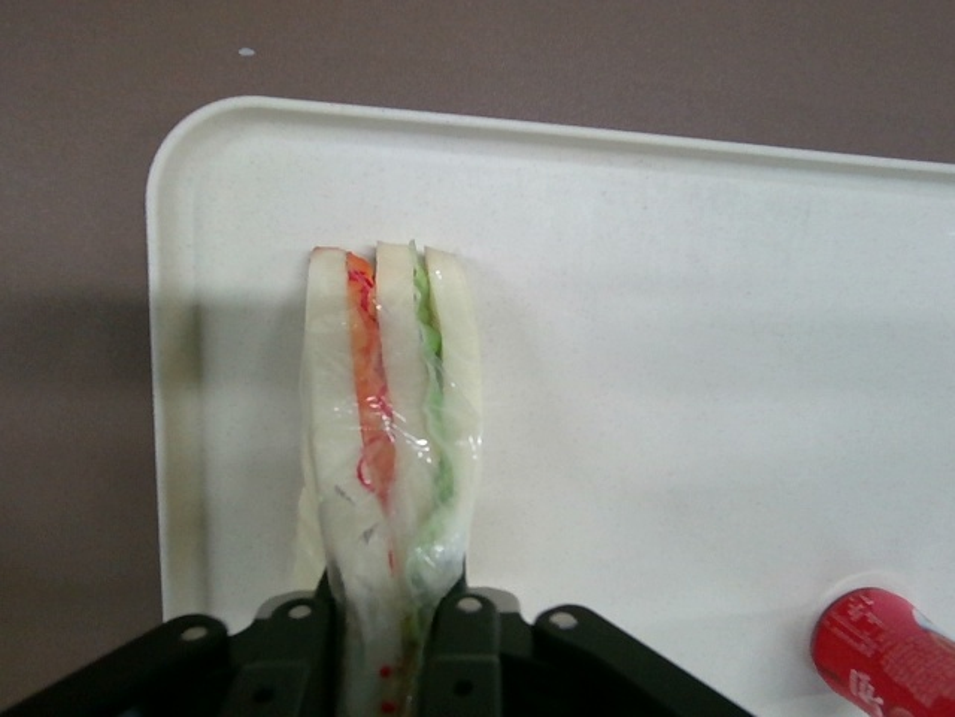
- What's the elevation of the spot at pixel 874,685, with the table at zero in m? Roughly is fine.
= 0.03
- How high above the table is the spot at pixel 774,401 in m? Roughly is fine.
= 0.00
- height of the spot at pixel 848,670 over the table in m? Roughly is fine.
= 0.02
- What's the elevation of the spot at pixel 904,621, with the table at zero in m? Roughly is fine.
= 0.02
